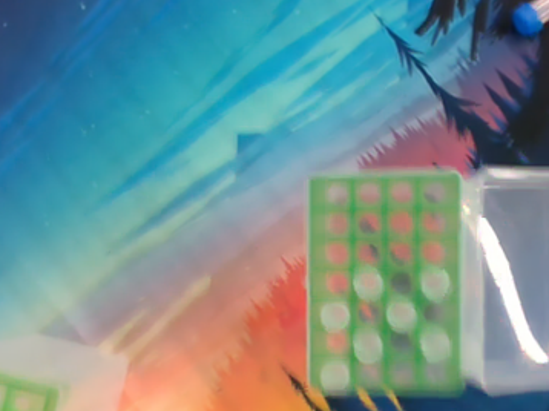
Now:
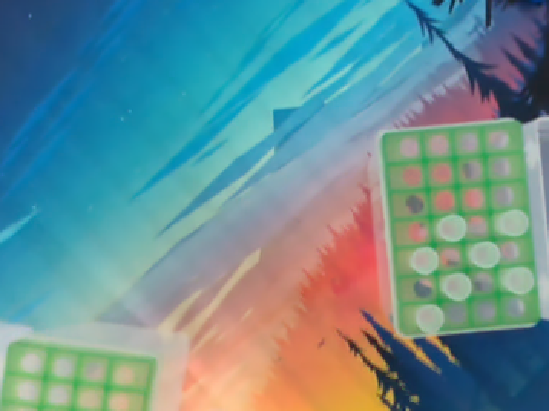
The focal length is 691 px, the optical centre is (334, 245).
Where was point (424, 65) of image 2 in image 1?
[399, 97]
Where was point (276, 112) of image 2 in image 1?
[241, 137]
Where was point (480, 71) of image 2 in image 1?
[459, 107]
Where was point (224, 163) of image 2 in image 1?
[182, 184]
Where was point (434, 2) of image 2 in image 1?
[417, 31]
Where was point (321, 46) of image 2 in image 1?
[291, 71]
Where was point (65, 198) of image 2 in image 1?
[21, 207]
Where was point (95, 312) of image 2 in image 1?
[41, 325]
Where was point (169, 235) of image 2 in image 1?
[120, 253]
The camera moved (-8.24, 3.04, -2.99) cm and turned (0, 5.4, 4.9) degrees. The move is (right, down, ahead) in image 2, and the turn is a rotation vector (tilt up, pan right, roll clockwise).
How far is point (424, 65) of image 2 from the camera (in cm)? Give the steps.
In image 1: (399, 97)
Lens distortion: small
With the camera's turn undone = (399, 97) rotated by (0, -5.4, -4.9) degrees = (321, 95)
Shift in x = 321 − 424 = -103 px
Pixels from centre = 321 − 334 = -13 px
Depth = (focal length × move right − pixels from centre × move ahead) ÷ shift = (691 × (-8.24) − (-13) × (-2.99)) ÷ (-103) = (-5693.84 − 38.87) ÷ (-103) = -5732.71 ÷ (-103) = 55.7 cm
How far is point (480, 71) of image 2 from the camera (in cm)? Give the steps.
In image 1: (459, 107)
Lens distortion: small
With the camera's turn undone = (459, 107) rotated by (0, -5.4, -4.9) degrees = (381, 101)
Shift in x = 381 − 480 = -99 px
Pixels from centre = 381 − 334 = 47 px
Depth = (focal length × move right − pixels from centre × move ahead) ÷ shift = (691 × (-8.24) − 47 × (-2.99)) ÷ (-99) = (-5693.84 − (-140.53)) ÷ (-99) = -5553.31 ÷ (-99) = 56.1 cm
